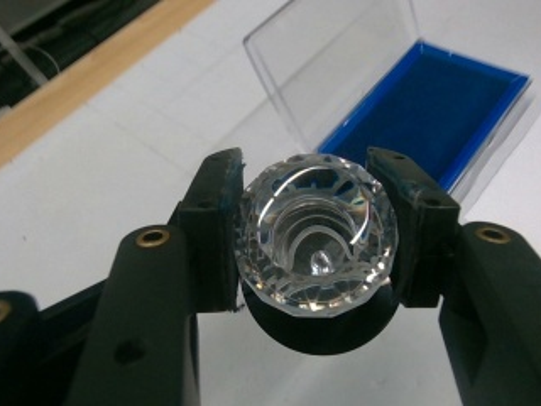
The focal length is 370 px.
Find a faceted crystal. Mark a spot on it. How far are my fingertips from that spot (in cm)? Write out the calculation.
Where the fingertips would meet: at (302, 187), depth: about 10.8 cm
Faceted crystal: at (316, 225), depth: about 9.5 cm
Ahead = object depth - fingertip depth = 9.5 - 10.8 = -1.3 cm
Right of the fingertips: about 0.3 cm
Down from the fingertips: about 1.0 cm
Distance = sqrt(ahead^2 + right^2 + down^2) = sqrt((-1.3)^2 + 0.3^2 + 1.0^2) = 1.7 cm
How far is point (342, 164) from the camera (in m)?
0.10
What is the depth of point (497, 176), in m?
0.23
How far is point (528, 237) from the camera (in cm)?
20.7
